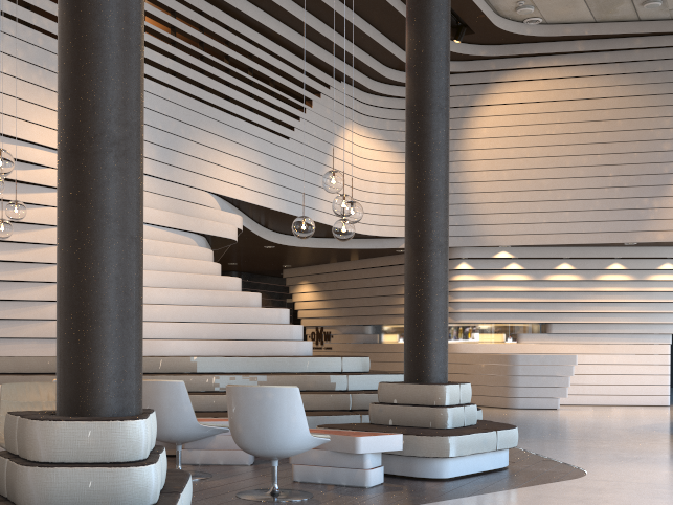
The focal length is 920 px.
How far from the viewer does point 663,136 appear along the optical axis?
1536cm

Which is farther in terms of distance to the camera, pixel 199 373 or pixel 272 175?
pixel 272 175

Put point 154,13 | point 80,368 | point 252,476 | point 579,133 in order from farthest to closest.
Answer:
point 579,133 > point 154,13 > point 252,476 > point 80,368

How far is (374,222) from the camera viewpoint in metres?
15.7

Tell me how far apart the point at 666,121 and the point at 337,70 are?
17.4 feet

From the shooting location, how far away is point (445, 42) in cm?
812

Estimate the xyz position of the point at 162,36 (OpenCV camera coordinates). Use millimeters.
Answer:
(-1972, -2429, 10619)

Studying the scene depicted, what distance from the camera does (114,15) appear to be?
396 cm

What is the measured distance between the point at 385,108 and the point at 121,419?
1292 cm

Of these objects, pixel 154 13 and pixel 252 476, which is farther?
pixel 154 13

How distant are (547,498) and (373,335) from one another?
40.3ft

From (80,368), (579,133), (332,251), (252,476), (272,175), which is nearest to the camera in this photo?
(80,368)

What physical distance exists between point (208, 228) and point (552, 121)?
713cm

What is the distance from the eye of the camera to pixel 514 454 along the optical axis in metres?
8.84

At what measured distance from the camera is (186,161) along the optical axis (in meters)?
10.8

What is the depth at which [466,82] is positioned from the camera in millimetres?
15976

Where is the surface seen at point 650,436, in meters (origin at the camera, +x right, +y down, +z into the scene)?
(3.61, 2.12, 10.77)

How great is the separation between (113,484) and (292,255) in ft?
44.9

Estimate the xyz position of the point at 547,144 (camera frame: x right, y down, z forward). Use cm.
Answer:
(343, -174, 1569)

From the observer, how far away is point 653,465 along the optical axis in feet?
26.4

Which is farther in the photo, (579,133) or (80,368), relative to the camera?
(579,133)

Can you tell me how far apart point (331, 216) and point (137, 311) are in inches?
416

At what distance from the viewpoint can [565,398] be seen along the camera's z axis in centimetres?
1647
